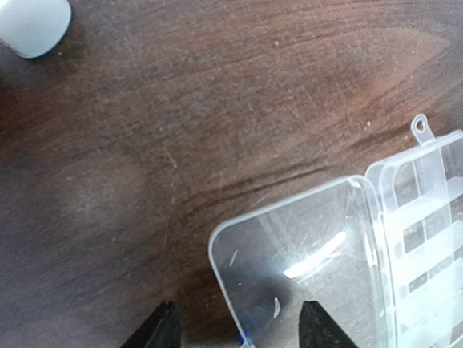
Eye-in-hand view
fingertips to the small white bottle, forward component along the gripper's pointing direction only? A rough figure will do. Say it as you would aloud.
Two centimetres.
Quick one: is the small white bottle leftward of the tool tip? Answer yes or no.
Yes.
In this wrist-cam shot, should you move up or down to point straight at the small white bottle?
Up.
